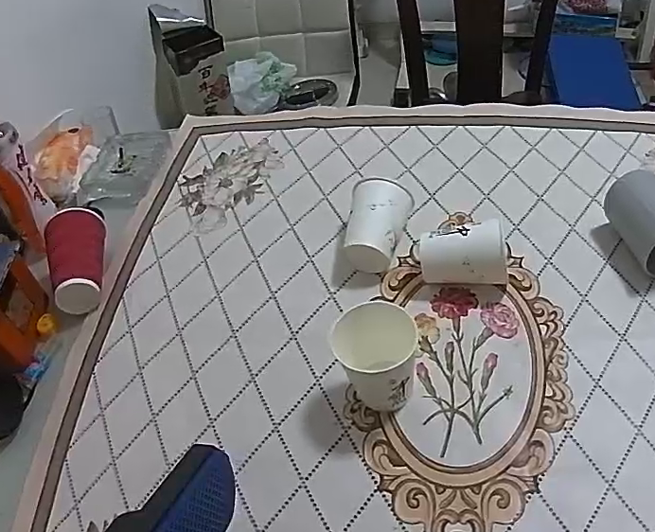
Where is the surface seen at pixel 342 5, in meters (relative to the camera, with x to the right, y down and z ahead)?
(0.010, -0.701, 1.477)

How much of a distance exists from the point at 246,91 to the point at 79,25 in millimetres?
517

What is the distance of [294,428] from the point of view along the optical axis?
1.787 feet

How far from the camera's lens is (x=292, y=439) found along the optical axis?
53.7 centimetres

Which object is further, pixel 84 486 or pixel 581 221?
pixel 581 221

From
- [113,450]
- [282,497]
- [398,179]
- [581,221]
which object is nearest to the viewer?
[282,497]

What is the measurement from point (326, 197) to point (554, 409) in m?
0.399

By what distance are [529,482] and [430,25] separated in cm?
235.5

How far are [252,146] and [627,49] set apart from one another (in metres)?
1.960

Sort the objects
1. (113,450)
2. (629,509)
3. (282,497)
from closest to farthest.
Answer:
(629,509) → (282,497) → (113,450)

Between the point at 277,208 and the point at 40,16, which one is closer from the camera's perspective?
the point at 277,208

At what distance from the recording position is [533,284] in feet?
1.990

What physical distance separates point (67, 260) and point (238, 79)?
89.4 cm

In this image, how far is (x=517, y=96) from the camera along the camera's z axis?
1.485 metres

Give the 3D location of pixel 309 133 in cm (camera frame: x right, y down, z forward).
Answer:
(-3.2, -19.8, 86.6)

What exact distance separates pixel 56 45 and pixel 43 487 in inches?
30.38

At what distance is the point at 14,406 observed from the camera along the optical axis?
2.024 ft

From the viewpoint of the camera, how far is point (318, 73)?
63.20 inches

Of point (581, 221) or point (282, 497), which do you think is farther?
point (581, 221)

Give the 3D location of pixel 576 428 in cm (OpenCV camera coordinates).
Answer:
(22.4, 15.1, 48.5)

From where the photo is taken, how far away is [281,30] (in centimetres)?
155.1

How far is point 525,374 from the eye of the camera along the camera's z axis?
1.759 ft

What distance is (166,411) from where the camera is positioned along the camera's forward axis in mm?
583
